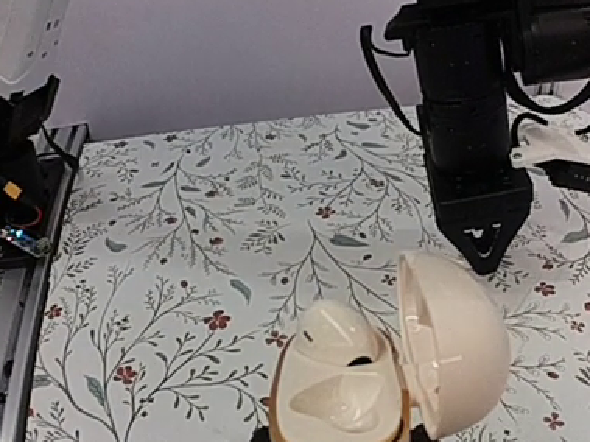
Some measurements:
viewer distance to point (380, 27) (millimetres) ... 711
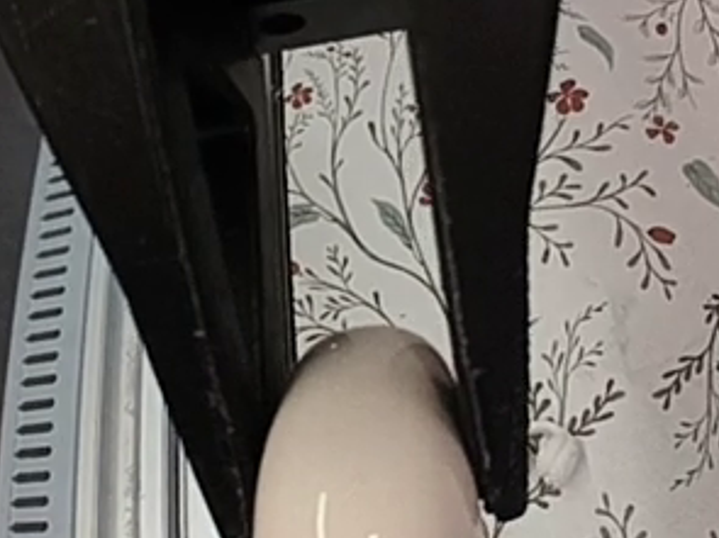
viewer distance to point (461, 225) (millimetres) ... 80
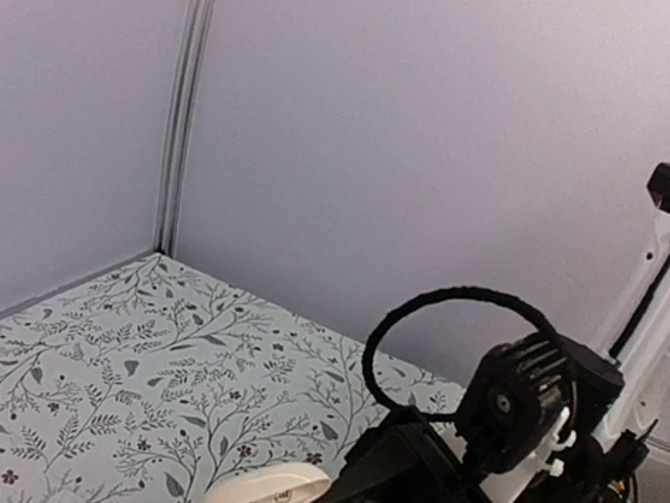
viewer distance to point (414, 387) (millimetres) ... 654
